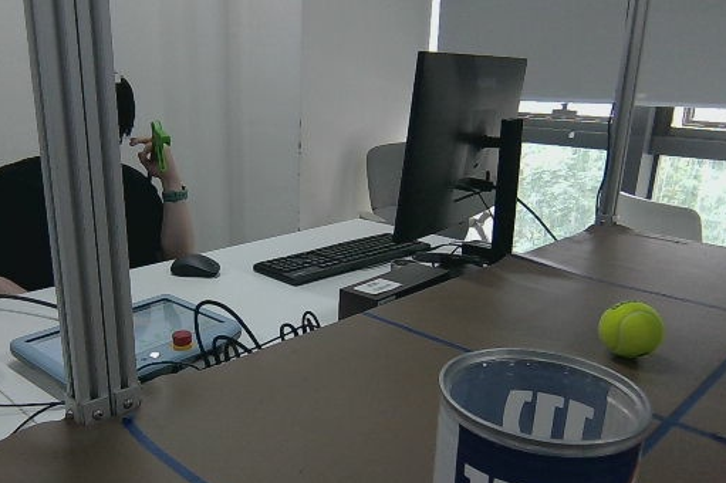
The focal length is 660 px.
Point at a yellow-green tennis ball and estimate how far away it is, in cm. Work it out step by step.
Location: (631, 326)
Edges: (630, 301), (630, 357)
Size in the image = 357 - 301 = 56 px
Real size: about 6.4 cm
Distance from the camera = focal length * real size / size in the image = 660 * 6.4 / 56 = 75.4 cm
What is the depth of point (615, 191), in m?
1.381
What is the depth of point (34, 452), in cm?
58.3
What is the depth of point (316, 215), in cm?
259.3
